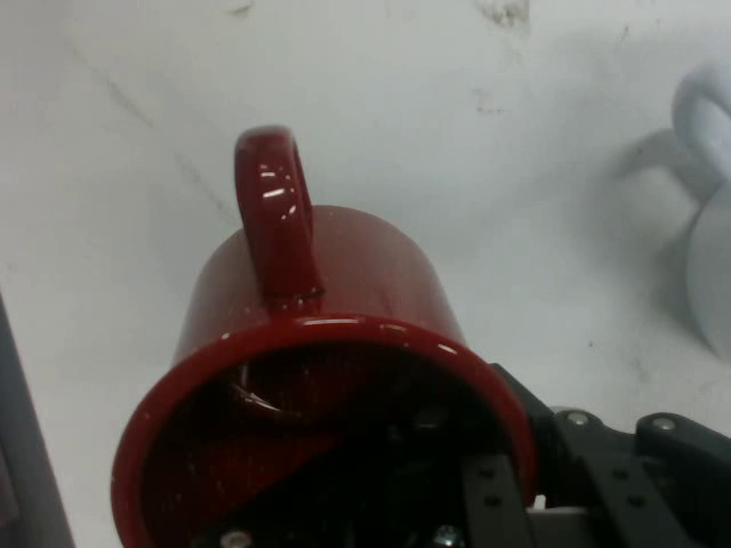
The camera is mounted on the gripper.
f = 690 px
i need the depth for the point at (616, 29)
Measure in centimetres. 27.6
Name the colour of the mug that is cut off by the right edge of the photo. white or pale grey
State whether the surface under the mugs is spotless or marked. marked with scuffs
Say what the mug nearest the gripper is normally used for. drinking hot drinks
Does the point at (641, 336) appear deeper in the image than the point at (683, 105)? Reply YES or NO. YES
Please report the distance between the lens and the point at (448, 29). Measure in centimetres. 28.9
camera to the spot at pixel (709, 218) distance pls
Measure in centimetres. 26.9
